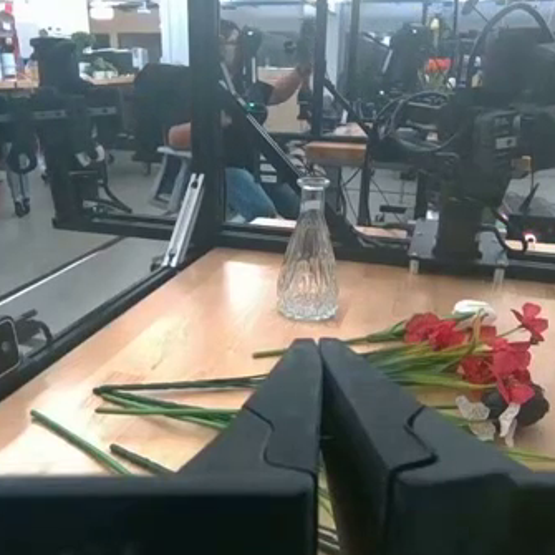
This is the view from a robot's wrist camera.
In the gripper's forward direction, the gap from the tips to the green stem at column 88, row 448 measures 0.211 m.
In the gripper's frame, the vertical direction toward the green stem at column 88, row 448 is down.
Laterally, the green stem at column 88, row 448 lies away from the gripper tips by 0.136 m to the left.
